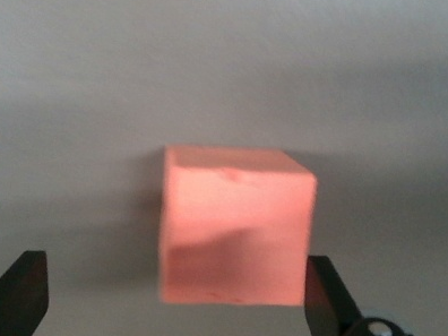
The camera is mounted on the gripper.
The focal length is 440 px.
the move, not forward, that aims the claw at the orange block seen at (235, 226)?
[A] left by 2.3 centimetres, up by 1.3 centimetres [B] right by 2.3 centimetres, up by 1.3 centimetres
B
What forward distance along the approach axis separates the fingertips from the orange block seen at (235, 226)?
2.1 centimetres.
